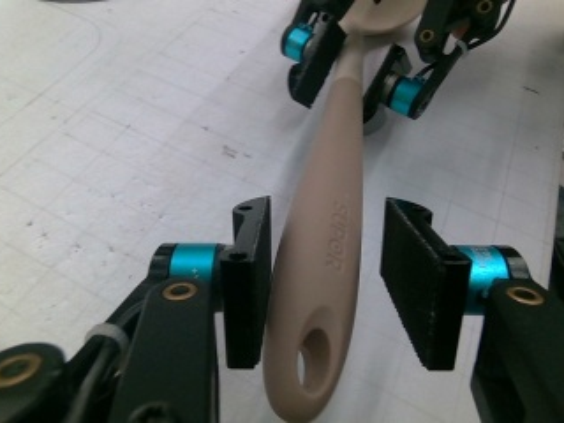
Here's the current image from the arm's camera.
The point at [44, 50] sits 23.4 cm from the camera.
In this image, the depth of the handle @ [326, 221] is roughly 8.6 cm.
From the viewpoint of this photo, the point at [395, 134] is 21.4 cm away.
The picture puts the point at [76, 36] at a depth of 24.3 cm.
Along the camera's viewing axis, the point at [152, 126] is 20.6 cm out.
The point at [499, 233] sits 18.3 cm from the camera.
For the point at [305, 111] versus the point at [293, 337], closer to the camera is the point at [293, 337].
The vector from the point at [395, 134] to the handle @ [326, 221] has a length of 14.6 cm.
